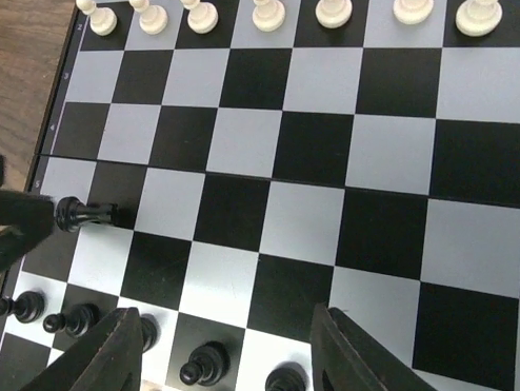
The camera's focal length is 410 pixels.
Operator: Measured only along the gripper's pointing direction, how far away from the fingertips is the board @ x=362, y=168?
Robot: I'd say 8.5 centimetres.
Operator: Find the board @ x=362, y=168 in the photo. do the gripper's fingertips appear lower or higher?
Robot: The gripper's fingertips are lower in the photo.
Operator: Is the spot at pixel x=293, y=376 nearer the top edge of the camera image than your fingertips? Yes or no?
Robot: No.
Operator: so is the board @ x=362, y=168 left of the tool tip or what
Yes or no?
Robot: no
